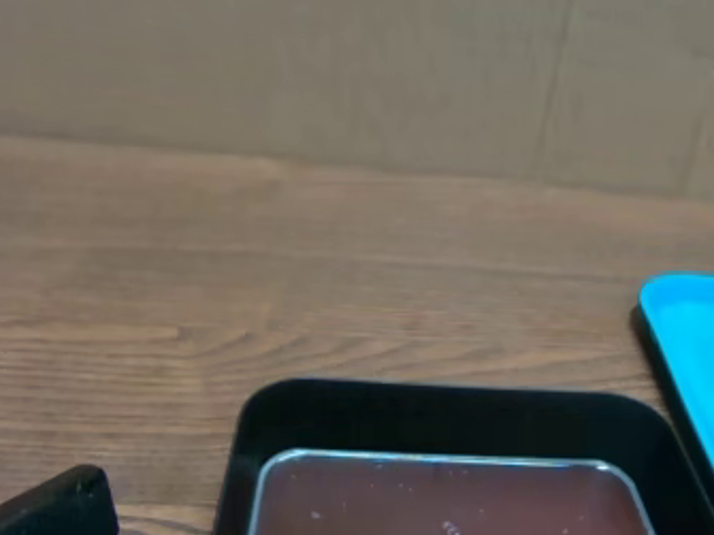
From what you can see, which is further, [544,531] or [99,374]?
[99,374]

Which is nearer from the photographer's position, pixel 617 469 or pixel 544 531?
pixel 544 531

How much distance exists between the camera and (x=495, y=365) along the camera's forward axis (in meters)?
0.390

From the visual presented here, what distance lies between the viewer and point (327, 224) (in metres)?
0.520

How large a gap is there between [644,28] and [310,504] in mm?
470

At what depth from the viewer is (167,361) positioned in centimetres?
37.9

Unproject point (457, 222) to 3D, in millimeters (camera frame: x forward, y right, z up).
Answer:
(539, 80, 35)

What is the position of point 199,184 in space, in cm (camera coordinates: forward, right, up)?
(56.1, -12.0, 6.5)

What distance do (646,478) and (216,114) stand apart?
0.448 m

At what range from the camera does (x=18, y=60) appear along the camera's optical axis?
58.6 cm

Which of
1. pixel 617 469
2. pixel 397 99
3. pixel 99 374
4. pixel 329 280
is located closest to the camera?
pixel 617 469

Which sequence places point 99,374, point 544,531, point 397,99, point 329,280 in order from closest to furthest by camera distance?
point 544,531 < point 99,374 < point 329,280 < point 397,99

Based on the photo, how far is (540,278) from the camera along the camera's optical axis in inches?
18.65

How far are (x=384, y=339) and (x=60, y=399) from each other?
0.166 meters

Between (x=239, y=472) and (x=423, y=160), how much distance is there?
0.390 m

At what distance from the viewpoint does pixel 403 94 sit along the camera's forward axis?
58.7 cm

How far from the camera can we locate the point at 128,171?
573 millimetres

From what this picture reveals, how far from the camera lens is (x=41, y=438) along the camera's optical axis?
0.328 m

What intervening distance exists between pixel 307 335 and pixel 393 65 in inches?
10.82

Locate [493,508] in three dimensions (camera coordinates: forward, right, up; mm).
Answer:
(299, 60, -106)

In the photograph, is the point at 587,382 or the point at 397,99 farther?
the point at 397,99

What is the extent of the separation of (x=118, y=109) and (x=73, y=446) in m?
0.355

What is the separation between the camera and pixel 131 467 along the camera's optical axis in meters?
0.316
